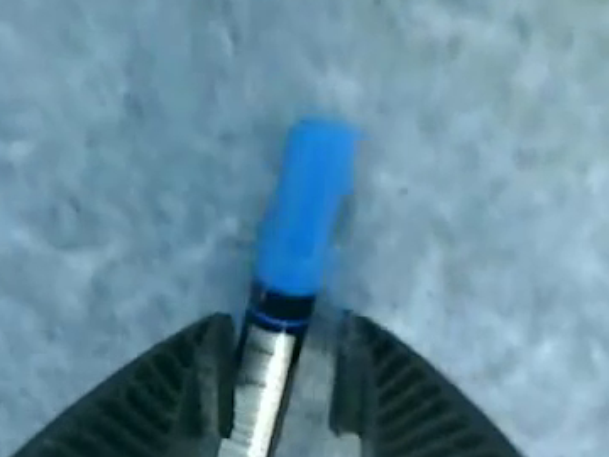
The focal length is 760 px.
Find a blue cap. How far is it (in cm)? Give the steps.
Pixel: (318, 156)
Edge pixels: (281, 291), (332, 120)
Span in the image = √((332 − 281)² + (291 − 120)²) = 178 px
Real span ≈ 2.8 cm
Depth = focal length × real span / span in the image = 760 × 2.8 / 178 = 12.0 cm
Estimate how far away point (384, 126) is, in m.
0.12
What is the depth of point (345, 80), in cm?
11.6
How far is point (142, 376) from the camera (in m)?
0.11
